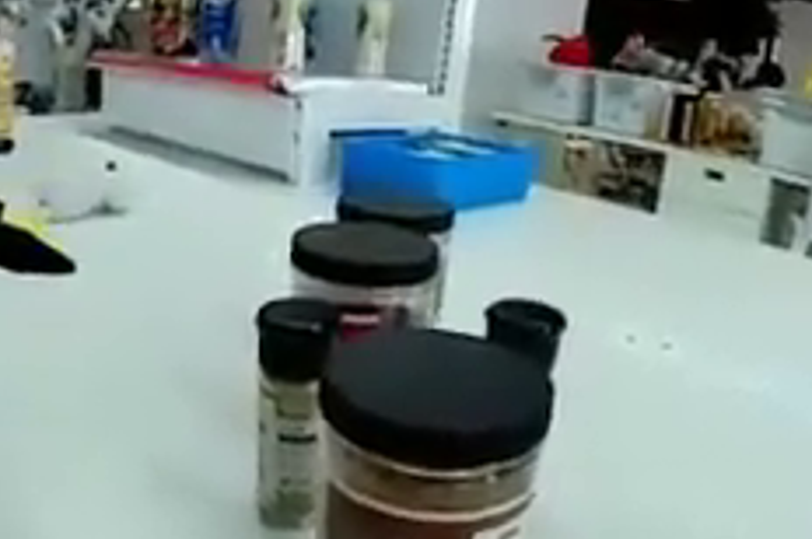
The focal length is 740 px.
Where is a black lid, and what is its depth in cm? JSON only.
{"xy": [414, 393], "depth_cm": 24.7}
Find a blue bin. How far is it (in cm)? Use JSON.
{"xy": [446, 166], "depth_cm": 102.8}
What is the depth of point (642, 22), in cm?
665.2
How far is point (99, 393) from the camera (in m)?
0.442
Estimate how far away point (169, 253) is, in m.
0.740
